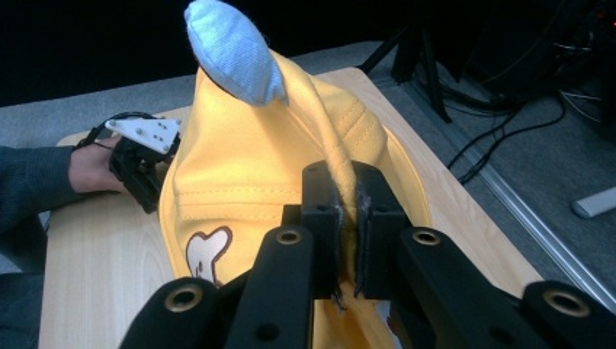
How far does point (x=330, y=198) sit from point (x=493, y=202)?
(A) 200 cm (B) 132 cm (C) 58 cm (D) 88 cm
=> (B) 132 cm
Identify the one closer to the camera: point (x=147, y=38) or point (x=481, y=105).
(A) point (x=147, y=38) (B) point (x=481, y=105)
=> (A) point (x=147, y=38)
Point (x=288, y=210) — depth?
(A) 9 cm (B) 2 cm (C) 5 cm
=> (A) 9 cm
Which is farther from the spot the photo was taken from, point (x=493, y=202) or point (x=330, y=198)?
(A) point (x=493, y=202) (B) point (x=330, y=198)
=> (A) point (x=493, y=202)
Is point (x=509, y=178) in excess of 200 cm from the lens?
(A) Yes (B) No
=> (B) No
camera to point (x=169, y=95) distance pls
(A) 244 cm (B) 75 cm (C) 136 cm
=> (C) 136 cm
